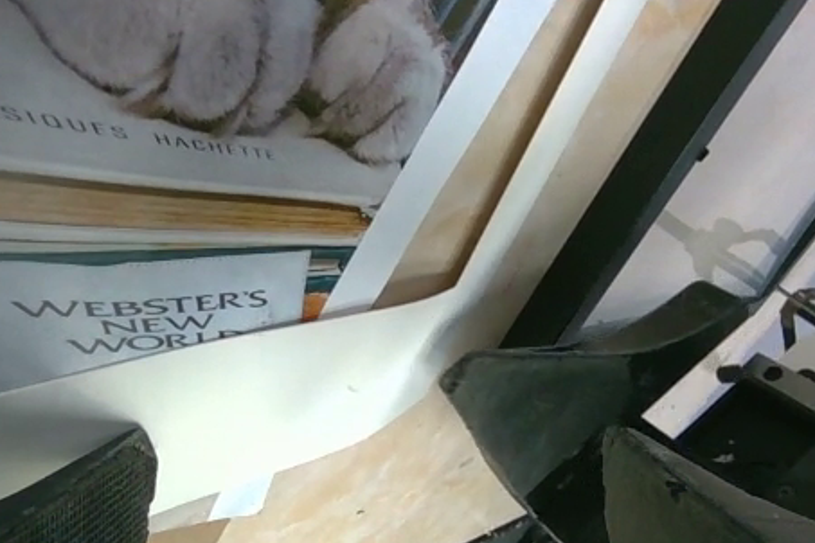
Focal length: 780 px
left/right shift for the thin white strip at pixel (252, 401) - Left 3 cm
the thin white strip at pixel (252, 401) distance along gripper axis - 2 cm
